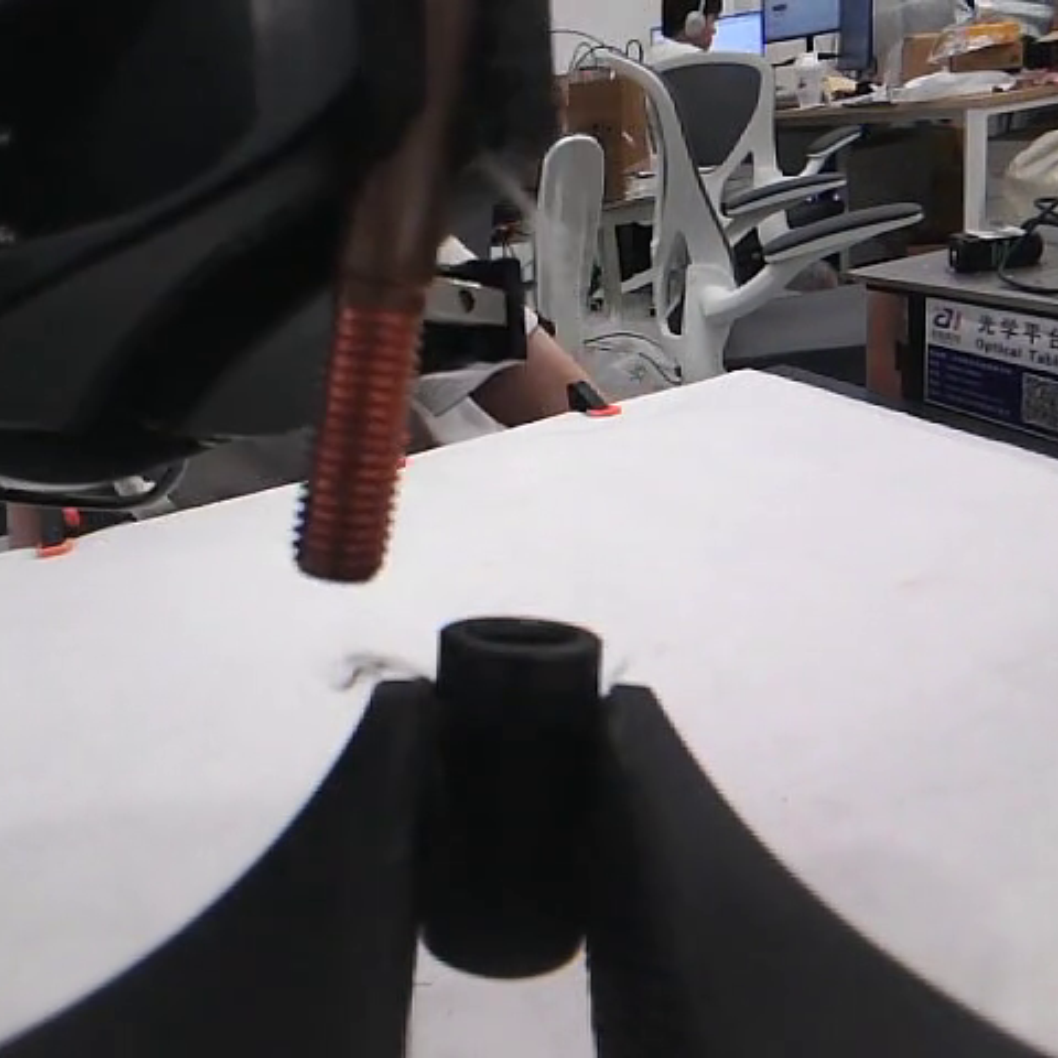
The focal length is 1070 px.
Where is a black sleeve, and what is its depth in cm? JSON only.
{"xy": [510, 783], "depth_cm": 10.3}
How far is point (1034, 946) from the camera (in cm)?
24.8
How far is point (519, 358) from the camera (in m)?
0.20
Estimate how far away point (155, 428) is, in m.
0.15
